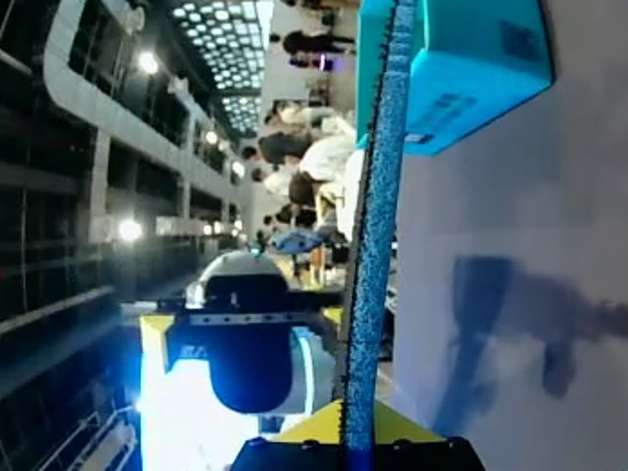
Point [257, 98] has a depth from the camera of 754.7 cm.
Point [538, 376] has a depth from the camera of 32.3 cm.
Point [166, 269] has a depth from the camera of 740.7 cm.
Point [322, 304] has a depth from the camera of 28.0 cm.
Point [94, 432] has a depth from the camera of 499.0 cm.
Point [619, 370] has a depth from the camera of 21.2 cm.
